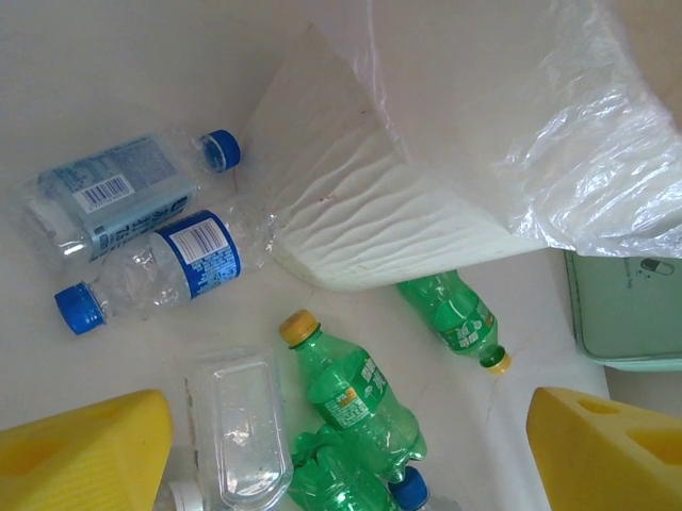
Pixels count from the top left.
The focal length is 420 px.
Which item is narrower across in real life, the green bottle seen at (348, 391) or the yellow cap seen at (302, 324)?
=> yellow cap
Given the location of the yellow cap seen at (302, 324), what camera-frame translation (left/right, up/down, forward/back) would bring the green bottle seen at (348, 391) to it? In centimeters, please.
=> left by 3.7, up by 5.0 and forward by 1.0
